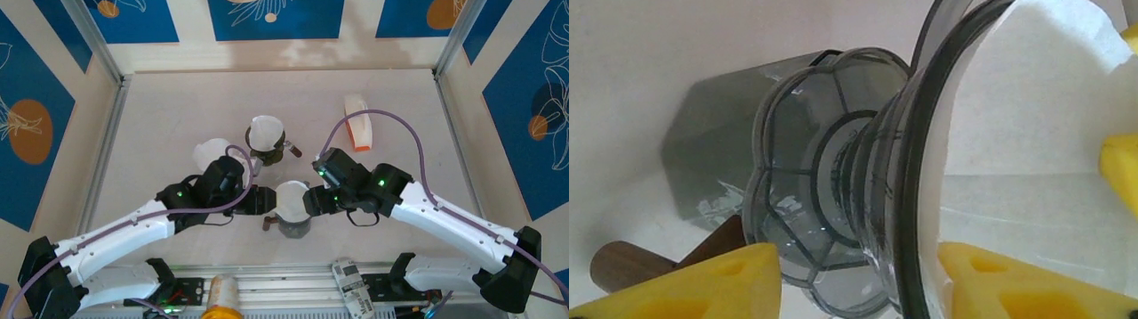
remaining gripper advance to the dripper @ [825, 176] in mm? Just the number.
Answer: 63
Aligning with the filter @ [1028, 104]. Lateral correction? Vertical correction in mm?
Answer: right 52, up 8
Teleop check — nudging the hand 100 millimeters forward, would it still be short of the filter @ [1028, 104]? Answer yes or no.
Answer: no
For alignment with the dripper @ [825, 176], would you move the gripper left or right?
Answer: left
